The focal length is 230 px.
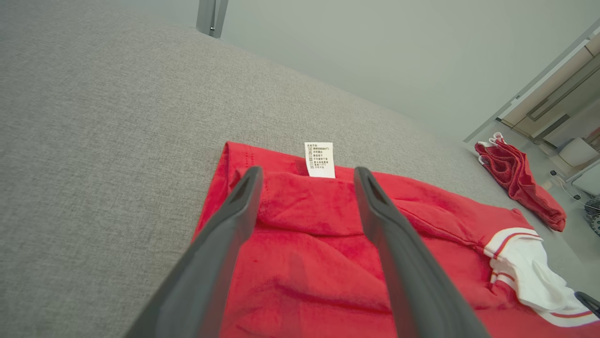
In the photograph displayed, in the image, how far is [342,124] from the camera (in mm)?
292

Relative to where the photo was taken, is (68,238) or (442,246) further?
(442,246)

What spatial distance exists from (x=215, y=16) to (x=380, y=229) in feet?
2.115

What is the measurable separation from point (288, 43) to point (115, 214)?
0.586m

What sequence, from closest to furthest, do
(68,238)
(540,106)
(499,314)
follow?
(68,238)
(499,314)
(540,106)

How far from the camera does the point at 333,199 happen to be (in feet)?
0.549

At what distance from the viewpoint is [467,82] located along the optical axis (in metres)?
0.687

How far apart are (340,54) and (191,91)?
1.675ft

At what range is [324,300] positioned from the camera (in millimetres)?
127

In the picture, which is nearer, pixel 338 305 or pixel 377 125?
pixel 338 305

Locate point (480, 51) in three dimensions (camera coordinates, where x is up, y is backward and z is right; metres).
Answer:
(0.298, -0.628, 0.499)

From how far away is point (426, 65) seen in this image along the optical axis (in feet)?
2.138

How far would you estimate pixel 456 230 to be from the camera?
0.706 ft

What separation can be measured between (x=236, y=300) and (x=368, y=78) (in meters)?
0.674

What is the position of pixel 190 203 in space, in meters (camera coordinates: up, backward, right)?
(-0.029, -0.145, -0.073)

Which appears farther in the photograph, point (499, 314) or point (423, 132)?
point (423, 132)

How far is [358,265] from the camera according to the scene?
163mm

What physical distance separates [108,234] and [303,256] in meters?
0.108

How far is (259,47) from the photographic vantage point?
603 mm

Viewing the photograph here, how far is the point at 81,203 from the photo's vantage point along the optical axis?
119 millimetres

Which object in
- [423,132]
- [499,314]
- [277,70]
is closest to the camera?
[499,314]

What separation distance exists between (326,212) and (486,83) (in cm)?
80.8

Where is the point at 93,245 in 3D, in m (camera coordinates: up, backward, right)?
(-0.046, -0.111, -0.108)
